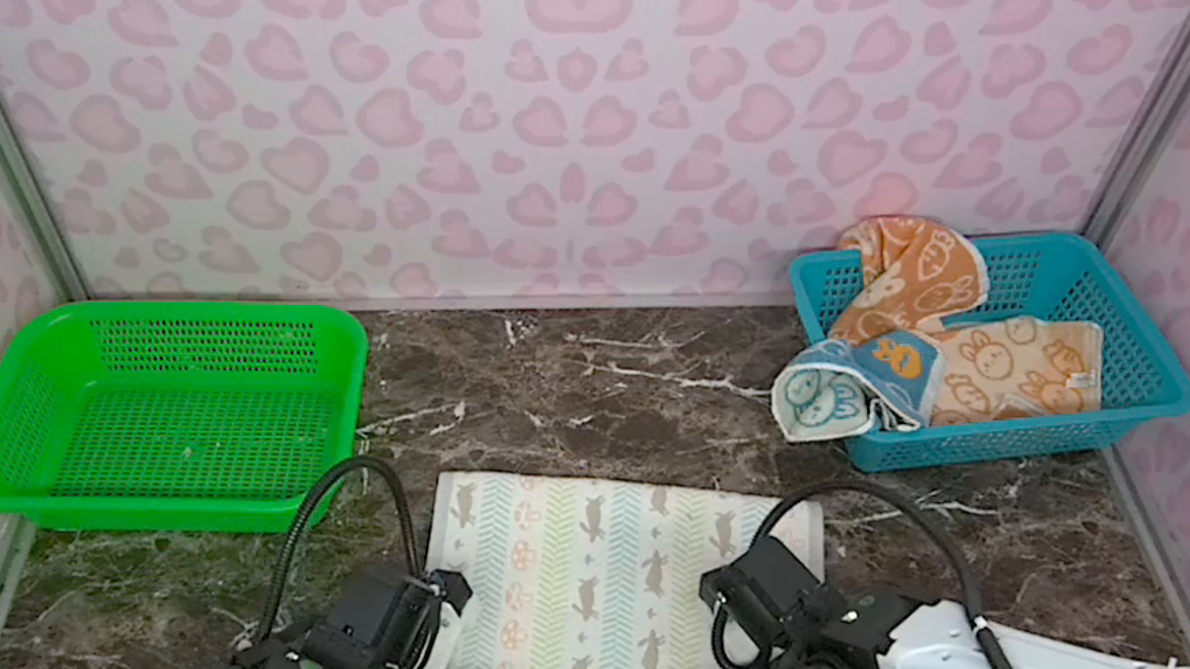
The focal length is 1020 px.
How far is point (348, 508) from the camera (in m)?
1.050
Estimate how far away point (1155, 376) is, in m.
1.041
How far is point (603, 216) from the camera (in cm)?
117.2
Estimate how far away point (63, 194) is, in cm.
114.3
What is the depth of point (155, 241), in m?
1.193
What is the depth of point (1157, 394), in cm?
104.3
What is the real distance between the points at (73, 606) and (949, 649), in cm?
78.6
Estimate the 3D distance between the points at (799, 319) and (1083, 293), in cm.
33.7
